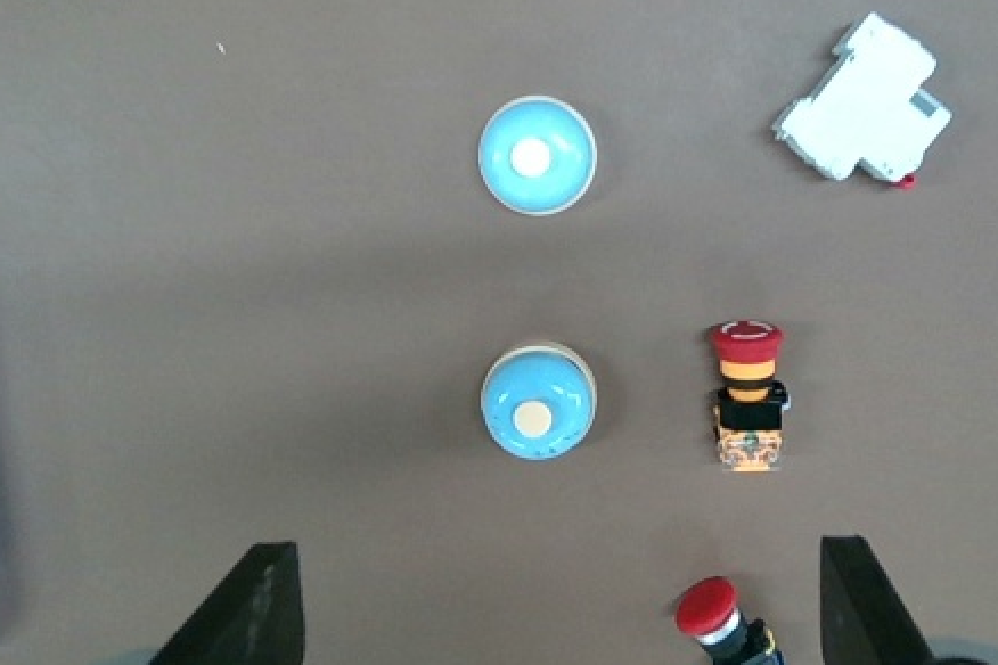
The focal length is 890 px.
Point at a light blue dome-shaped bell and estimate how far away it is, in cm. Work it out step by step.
Pixel: (538, 390)
Edge pixels: (481, 400), (595, 400)
Size in pixels = 595 − 481 = 114 px
Real size ≈ 6.1 cm
Depth = focal length × real size ÷ size in pixels = 890 × 6.1 ÷ 114 = 47.6 cm
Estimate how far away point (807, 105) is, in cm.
44.8
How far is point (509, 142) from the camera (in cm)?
45.0
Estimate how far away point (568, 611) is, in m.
0.52
